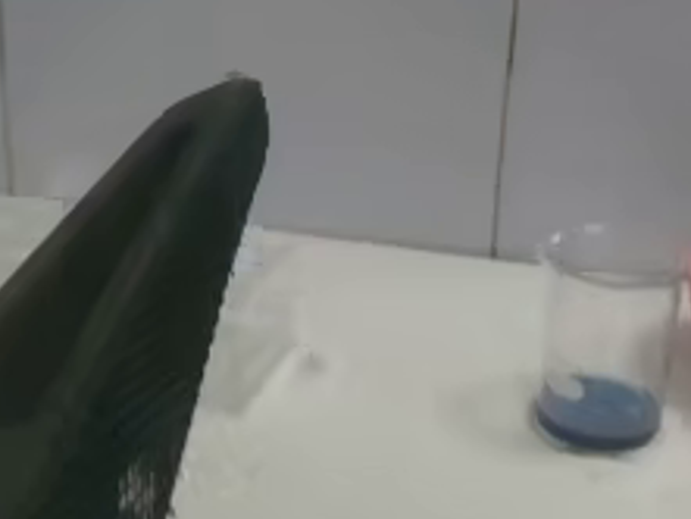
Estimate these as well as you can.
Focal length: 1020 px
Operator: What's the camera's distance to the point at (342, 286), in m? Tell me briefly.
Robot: From the lens, the point at (342, 286) is about 0.752m away.
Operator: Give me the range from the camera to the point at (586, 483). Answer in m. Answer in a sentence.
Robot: Along the camera's viewing axis, the point at (586, 483) is 0.534m out.
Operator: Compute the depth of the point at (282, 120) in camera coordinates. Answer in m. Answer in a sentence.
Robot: Judging by eye, the point at (282, 120) is 0.805m from the camera.
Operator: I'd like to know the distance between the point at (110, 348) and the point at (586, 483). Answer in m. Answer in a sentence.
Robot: A string stretched from the point at (110, 348) to the point at (586, 483) would measure 0.483m.
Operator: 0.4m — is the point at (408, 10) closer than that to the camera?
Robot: Nope
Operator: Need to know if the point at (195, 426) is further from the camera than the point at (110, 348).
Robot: Yep
